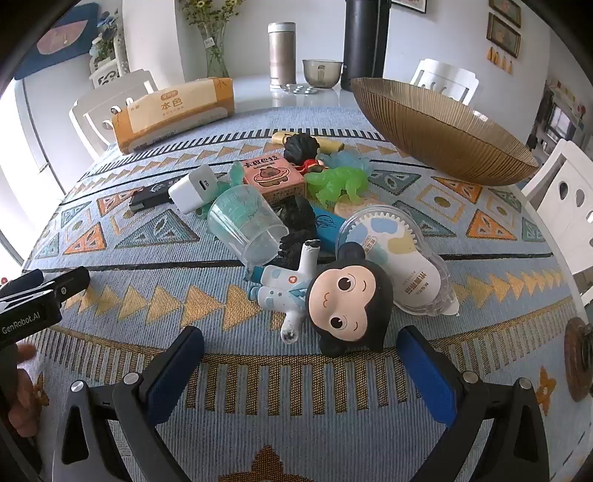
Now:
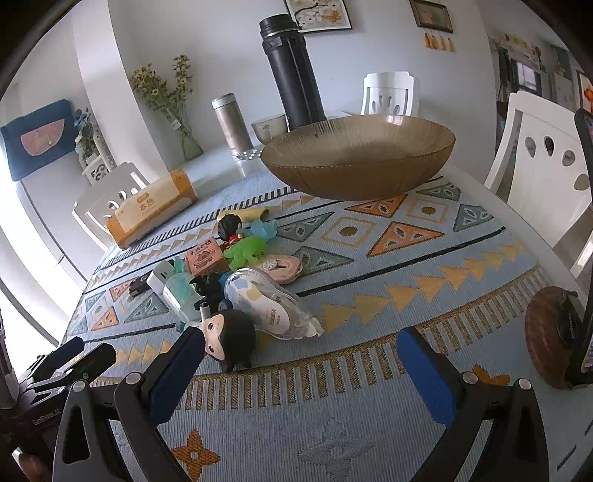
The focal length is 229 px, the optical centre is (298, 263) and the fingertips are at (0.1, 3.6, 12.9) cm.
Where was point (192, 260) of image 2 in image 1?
[251, 174]
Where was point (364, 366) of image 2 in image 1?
[481, 355]
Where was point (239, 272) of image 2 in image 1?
[378, 208]
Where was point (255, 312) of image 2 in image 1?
[389, 272]
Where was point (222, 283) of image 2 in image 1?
[320, 217]
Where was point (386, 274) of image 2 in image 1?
[485, 261]
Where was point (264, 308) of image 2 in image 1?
[409, 269]
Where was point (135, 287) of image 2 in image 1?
[140, 199]
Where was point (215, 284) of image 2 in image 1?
[311, 216]
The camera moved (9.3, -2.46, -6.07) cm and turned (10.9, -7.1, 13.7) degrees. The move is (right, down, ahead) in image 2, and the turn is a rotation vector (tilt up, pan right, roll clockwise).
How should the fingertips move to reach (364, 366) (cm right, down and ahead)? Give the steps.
In image 1: (481, 355)
Lens distortion: too large to triangulate
Estimated depth: about 13.4 cm
Right of the camera: about 4.3 cm
Down from the camera: about 6.7 cm
From the fingertips = (right, down, depth) - fingertips = (4.3, 6.7, 13.4) - (0.1, 3.6, 12.9) = (4.2, 3.1, 0.5) cm
Is that point where the fingertips would close? no
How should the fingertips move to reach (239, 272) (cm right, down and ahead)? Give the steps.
In image 1: (378, 208)
Lens distortion: small
Without the rotation = (378, 208) rotated by (-10.9, 7.1, -13.7) degrees = (397, 230)
Disparity in x = 397 - 239 = 158 px
Pixels from centre = 397 - 298 = 99 px
Depth = (focal length * move right - pixels from centre * move ahead) / disparity = (229 * 9.3 - 99 * (-6.07)) / 158 = (2129.7 - (-600.93)) / 158 = 2730.63 / 158 = 17.3 cm
Right of the camera = (x - centre x) * depth / focal length = (239 - 298) * 17.3 / 229 = -4.5 cm
Down from the camera = (y - centre y) * depth / focal length = (272 - 263) * 17.3 / 229 = 0.7 cm
From the fingertips = (right, down, depth) - fingertips = (-4.5, 0.7, 17.3) - (0.1, 3.6, 12.9) = (-4.6, -2.9, 4.4) cm
Is that point where the fingertips would close? no
